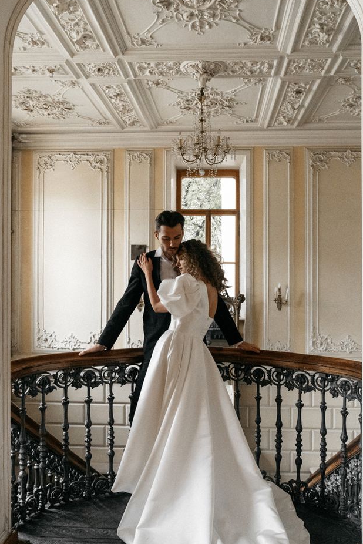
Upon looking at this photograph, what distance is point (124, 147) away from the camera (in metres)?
6.93

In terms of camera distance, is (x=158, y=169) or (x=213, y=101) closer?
(x=213, y=101)

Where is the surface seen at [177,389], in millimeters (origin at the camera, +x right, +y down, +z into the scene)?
(-19, 597, 2448)

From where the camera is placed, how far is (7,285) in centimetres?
226

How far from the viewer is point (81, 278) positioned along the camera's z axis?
6922 millimetres

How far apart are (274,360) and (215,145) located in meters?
2.97

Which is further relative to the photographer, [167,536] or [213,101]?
[213,101]

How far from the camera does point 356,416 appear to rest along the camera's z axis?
657 cm

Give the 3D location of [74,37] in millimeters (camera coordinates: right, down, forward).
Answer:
(-910, -1992, 4065)

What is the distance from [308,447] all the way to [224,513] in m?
4.78

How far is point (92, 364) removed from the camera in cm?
300

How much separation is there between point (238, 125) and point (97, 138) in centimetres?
203

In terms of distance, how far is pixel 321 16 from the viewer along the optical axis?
366 centimetres

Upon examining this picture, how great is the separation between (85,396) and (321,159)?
15.5ft

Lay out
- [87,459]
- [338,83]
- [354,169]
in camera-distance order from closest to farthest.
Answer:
[87,459] → [338,83] → [354,169]

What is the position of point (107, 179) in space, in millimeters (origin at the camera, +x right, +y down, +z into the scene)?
(-1066, -1339, 6943)

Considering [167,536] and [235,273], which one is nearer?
[167,536]

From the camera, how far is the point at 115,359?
3.03 metres

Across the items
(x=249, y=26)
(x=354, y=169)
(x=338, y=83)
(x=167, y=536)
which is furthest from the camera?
(x=354, y=169)

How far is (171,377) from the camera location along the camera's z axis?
8.19 ft

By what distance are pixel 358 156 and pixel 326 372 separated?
189 inches

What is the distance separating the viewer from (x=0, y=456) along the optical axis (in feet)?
7.13

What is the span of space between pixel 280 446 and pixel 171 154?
15.8 ft
